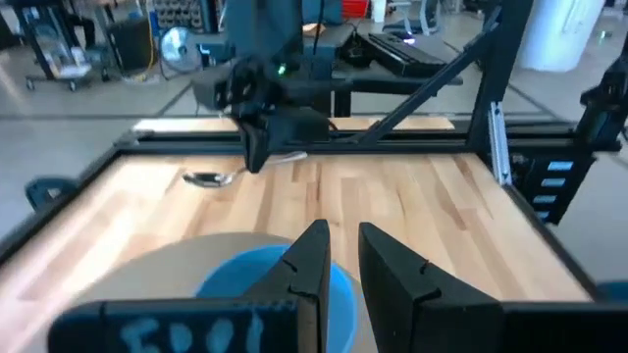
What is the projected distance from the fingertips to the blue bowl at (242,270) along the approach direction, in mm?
183
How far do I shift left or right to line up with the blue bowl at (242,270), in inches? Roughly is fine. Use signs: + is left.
3
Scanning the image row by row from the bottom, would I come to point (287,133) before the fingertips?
no
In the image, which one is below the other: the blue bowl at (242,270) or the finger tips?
the blue bowl at (242,270)
